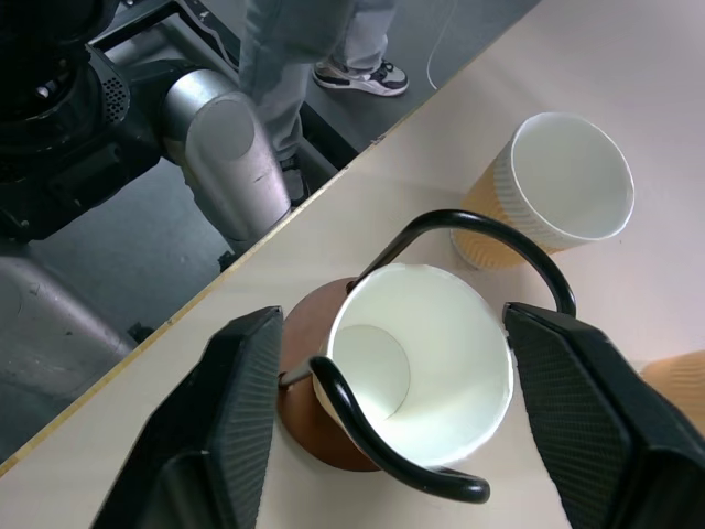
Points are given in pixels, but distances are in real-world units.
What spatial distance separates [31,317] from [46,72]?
7.52 inches

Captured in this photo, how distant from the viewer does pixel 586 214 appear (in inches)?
9.17

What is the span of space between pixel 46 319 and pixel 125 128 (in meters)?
0.168

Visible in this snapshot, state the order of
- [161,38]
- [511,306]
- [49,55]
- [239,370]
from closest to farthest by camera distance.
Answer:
1. [239,370]
2. [511,306]
3. [49,55]
4. [161,38]

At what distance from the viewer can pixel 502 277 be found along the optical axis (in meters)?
0.278

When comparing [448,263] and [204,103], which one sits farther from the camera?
[204,103]

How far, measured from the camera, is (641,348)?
0.936ft

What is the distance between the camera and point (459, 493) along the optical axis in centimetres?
12.4

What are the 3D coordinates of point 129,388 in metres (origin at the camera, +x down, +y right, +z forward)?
(0.060, -0.106, 0.208)

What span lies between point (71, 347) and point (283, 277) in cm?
24.8

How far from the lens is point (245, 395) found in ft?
0.232

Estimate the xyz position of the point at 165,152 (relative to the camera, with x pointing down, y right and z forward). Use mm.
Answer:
(-107, -176, 412)

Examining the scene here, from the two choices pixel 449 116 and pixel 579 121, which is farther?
pixel 449 116

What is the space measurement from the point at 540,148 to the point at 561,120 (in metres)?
0.017

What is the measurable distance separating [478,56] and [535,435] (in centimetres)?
32.0

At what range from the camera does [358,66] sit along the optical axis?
117.6 centimetres

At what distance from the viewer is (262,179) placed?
0.457 metres

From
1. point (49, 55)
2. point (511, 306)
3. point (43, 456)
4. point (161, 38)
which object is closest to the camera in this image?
point (511, 306)

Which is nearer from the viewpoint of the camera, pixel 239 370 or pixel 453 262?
pixel 239 370

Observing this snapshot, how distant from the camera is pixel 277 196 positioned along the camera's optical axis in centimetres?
49.0

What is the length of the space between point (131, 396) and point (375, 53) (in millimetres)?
1141

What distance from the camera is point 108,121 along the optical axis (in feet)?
1.097

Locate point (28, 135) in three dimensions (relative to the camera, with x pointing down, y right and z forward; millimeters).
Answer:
(-88, -217, 289)
